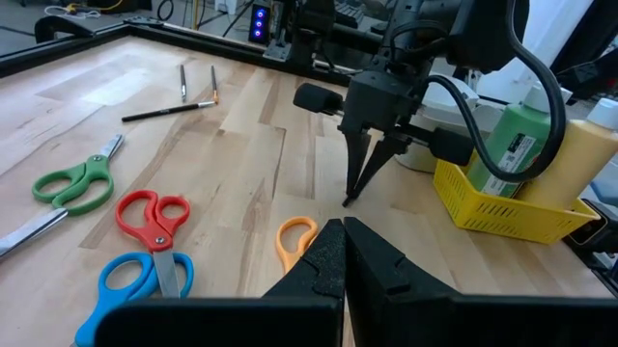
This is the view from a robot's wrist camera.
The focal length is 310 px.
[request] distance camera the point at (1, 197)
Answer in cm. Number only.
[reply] 24.3
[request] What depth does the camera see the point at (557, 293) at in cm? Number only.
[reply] 30.1
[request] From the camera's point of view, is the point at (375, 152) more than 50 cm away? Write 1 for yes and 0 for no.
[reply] 0
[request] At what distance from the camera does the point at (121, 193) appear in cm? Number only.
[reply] 27.6
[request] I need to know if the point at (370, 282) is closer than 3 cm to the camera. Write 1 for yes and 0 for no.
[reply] 0
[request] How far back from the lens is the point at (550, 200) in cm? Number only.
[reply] 32.7
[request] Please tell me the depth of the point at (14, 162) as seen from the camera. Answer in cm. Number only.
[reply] 27.7
